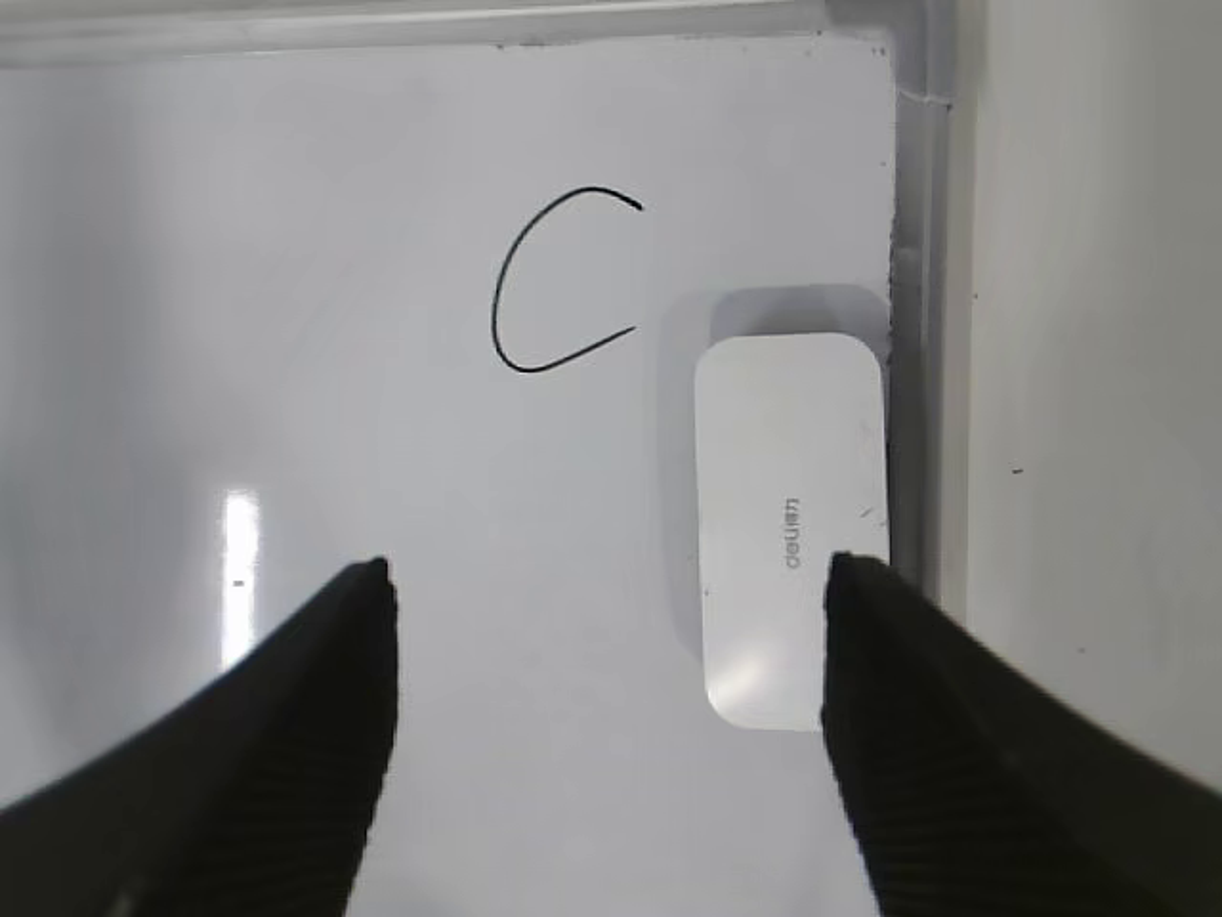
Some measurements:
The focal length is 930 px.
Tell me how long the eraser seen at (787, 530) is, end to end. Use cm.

13.9 cm

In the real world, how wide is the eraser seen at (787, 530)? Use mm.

65 mm

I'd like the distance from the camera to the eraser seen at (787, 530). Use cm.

32.9 cm

